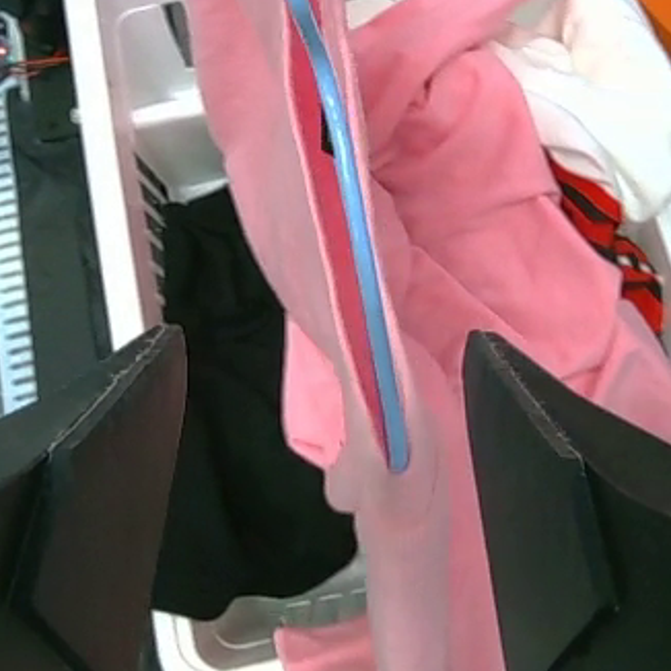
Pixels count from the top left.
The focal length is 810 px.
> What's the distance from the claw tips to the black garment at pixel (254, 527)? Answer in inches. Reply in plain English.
That's about 12.8 in.
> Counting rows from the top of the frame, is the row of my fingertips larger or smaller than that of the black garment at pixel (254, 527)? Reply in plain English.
The row number is smaller for the fingertips.
